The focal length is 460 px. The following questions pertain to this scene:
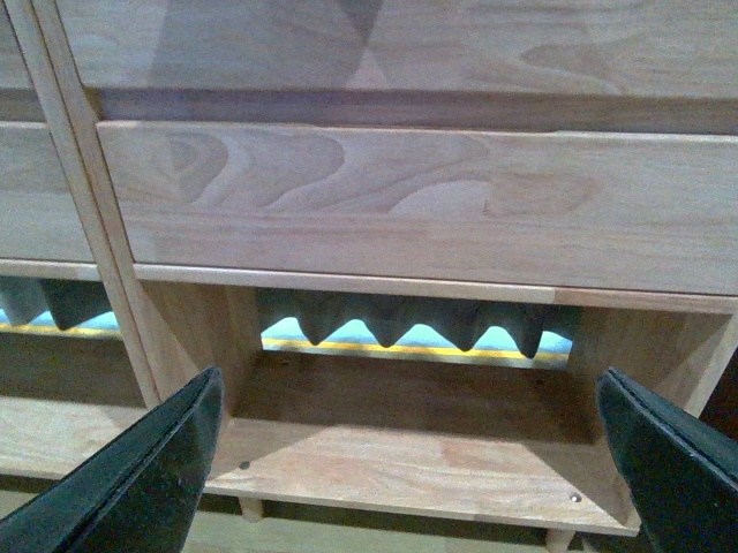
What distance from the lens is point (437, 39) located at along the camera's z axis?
309 millimetres

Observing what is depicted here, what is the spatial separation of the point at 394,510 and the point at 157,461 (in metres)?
0.603

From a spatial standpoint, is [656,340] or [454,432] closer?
[656,340]

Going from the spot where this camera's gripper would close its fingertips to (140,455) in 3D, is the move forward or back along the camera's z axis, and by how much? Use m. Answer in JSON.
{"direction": "back", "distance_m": 0.029}

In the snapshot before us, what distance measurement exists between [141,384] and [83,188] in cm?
24.2

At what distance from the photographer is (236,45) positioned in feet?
1.068

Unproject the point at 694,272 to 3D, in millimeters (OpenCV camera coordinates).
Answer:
(273, -8, 382)

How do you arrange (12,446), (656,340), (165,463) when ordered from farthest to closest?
(12,446) > (656,340) > (165,463)

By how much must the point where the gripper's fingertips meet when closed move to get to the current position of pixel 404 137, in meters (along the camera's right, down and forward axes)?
(0.018, -0.131, 0.245)

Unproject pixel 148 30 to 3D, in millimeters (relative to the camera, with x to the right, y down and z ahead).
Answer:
(-160, -182, 329)

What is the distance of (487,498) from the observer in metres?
0.609

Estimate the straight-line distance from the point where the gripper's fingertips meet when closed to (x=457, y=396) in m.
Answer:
0.706

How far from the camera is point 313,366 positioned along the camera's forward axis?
835 millimetres

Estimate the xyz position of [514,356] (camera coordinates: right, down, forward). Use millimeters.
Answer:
(269, 139, 848)

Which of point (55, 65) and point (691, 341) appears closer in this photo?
point (55, 65)

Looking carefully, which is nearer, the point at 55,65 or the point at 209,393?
the point at 209,393

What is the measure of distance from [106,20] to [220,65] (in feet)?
0.292

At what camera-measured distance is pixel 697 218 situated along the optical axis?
1.166 feet

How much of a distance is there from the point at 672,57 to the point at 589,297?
0.197m

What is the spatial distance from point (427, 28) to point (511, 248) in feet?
0.600

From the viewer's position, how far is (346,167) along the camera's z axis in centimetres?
36.4

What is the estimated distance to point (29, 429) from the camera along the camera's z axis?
2.299 feet

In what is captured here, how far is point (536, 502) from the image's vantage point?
23.78 inches

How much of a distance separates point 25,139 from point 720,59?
0.529 m

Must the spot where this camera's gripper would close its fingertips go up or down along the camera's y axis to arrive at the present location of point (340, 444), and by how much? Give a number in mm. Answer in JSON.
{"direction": "down", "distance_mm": 221}

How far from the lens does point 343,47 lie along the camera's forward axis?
31.8 centimetres

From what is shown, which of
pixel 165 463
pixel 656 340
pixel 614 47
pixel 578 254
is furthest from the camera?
pixel 656 340
